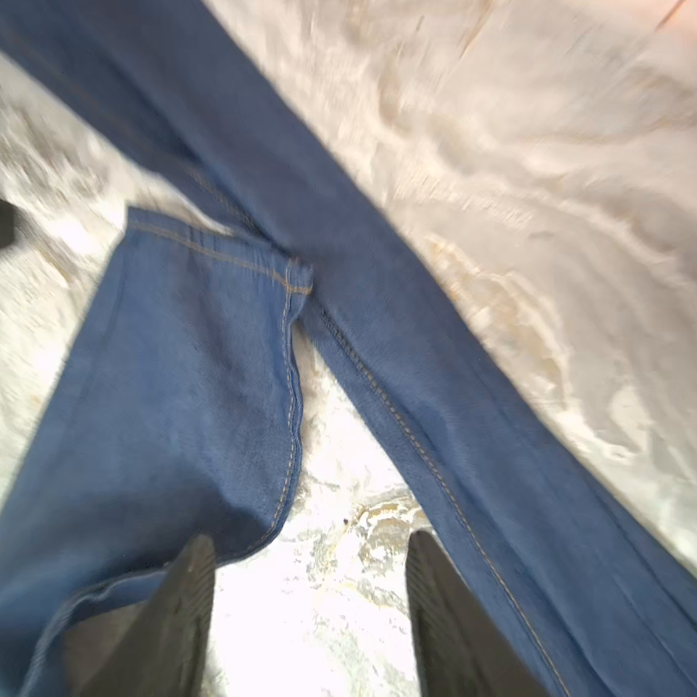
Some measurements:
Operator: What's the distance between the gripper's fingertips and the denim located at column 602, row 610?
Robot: ~8.4 in
